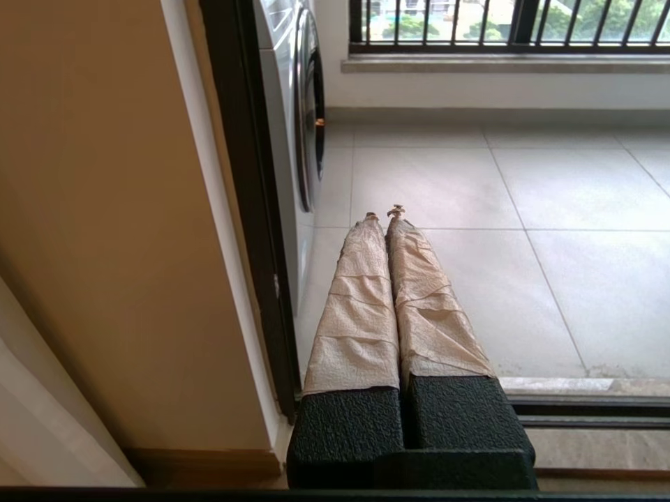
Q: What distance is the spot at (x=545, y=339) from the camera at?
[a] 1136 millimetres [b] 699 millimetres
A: a
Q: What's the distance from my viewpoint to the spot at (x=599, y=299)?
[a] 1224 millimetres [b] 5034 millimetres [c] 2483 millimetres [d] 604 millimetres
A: a
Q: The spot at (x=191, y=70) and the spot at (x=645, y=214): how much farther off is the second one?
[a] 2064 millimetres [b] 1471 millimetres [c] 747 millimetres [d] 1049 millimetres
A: d
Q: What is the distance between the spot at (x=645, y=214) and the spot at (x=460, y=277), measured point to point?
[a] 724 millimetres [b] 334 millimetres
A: a
